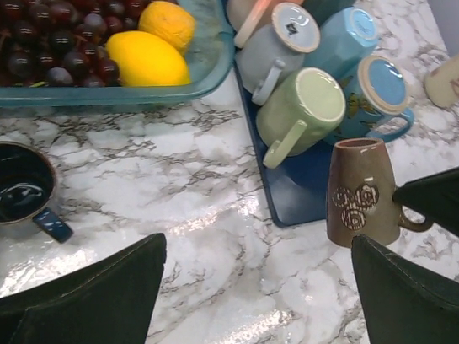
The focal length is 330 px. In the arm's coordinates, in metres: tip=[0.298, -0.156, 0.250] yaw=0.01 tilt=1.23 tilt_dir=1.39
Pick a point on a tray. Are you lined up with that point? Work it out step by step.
Tray: pixel (210, 68)
Where the gripper would land, going straight down: (165, 277)
Error right in the image ≈ 0.013 m
Error up in the image ≈ 0.209 m
Image right, in the arm's axes = (cos(yaw), sin(yaw)) = (cos(0.01), sin(0.01)) = (1.000, 0.010)
Image up, in the arm's axes = (-sin(yaw), cos(yaw)) = (-0.010, 1.000)
Move = error right * image right + error up * image up = 0.013 * (1.000, 0.010) + 0.209 * (-0.010, 1.000) = (0.011, 0.209) m
New position = tip + move = (0.298, -0.156) + (0.011, 0.209) = (0.309, 0.053) m
Distance to move = sqrt(0.011^2 + 0.209^2) = 0.209 m
Lined up (within 0.02 m)? 0.209 >= 0.02, so no
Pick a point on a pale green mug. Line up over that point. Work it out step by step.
Pale green mug: pixel (304, 110)
Where the gripper would land, going straight down: (165, 277)
Error right in the image ≈ 0.120 m
Error up in the image ≈ 0.181 m
Image right, in the arm's axes = (cos(yaw), sin(yaw)) = (cos(0.01), sin(0.01)) = (1.000, 0.010)
Image up, in the arm's axes = (-sin(yaw), cos(yaw)) = (-0.010, 1.000)
Move = error right * image right + error up * image up = 0.120 * (1.000, 0.010) + 0.181 * (-0.010, 1.000) = (0.118, 0.182) m
New position = tip + move = (0.298, -0.156) + (0.118, 0.182) = (0.416, 0.026) m
Distance to move = sqrt(0.118^2 + 0.182^2) = 0.217 m
Lined up before the move (within 0.02 m)? 0.217 >= 0.02, so no
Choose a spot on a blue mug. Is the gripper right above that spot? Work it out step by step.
Blue mug: pixel (375, 89)
Where the gripper would land, going straight down: (165, 277)
Error right in the image ≈ 0.206 m
Error up in the image ≈ 0.221 m
Image right, in the arm's axes = (cos(yaw), sin(yaw)) = (cos(0.01), sin(0.01)) = (1.000, 0.010)
Image up, in the arm's axes = (-sin(yaw), cos(yaw)) = (-0.010, 1.000)
Move = error right * image right + error up * image up = 0.206 * (1.000, 0.010) + 0.221 * (-0.010, 1.000) = (0.204, 0.223) m
New position = tip + move = (0.298, -0.156) + (0.204, 0.223) = (0.502, 0.067) m
Distance to move = sqrt(0.204^2 + 0.223^2) = 0.302 m
Lined up (within 0.02 m)? 0.302 >= 0.02, so no
